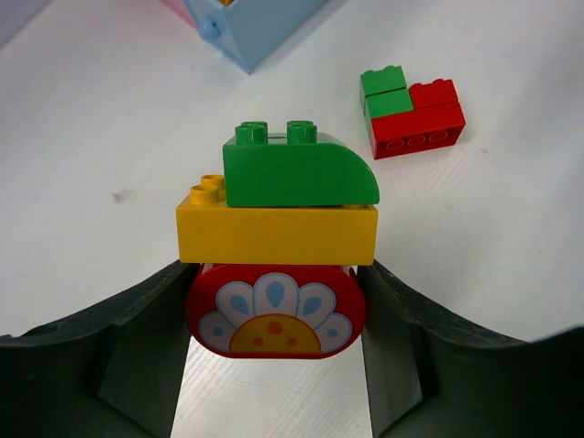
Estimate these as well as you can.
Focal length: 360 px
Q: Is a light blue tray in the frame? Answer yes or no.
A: Yes
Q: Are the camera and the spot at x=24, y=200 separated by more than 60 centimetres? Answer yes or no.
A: No
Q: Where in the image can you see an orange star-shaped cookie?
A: Not in view
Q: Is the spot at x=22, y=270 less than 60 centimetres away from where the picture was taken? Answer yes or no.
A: Yes
